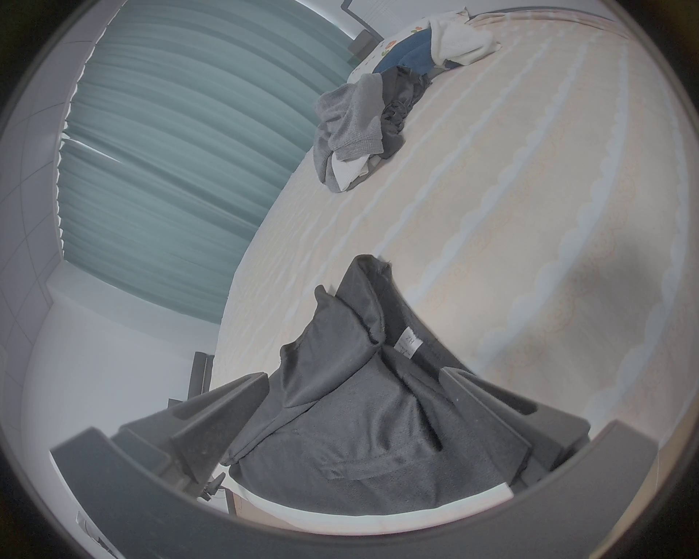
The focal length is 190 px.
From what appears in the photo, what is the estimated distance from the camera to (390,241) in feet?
0.686

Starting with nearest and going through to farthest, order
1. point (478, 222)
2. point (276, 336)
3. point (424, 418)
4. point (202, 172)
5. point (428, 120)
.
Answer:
point (424, 418) < point (478, 222) < point (428, 120) < point (276, 336) < point (202, 172)

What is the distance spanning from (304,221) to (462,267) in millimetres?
409

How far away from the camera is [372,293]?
18.0 centimetres

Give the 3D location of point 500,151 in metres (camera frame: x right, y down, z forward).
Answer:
(0.149, -0.125, 0.131)

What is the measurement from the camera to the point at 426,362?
0.130 meters

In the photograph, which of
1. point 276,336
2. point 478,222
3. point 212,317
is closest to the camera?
point 478,222

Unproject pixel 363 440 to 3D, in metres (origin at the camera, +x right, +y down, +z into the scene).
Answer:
(0.013, 0.139, 0.134)

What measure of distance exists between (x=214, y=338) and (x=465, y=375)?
2859 millimetres

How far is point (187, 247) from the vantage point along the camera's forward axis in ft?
4.619

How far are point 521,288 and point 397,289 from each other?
4.21 inches

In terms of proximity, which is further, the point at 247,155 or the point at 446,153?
the point at 247,155

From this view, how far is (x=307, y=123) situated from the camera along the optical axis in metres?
1.057

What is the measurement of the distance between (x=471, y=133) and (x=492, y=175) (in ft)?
0.272

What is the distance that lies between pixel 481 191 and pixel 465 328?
4.84 inches

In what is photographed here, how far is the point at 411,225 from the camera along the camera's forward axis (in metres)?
0.193

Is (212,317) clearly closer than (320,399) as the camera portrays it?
No

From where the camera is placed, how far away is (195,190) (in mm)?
1098

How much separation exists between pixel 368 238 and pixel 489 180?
0.152 metres

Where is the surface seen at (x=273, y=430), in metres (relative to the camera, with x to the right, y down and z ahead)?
(-0.118, 0.237, 0.236)

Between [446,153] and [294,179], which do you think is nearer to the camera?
[446,153]

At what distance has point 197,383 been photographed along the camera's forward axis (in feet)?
5.323

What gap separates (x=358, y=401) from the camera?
0.510ft
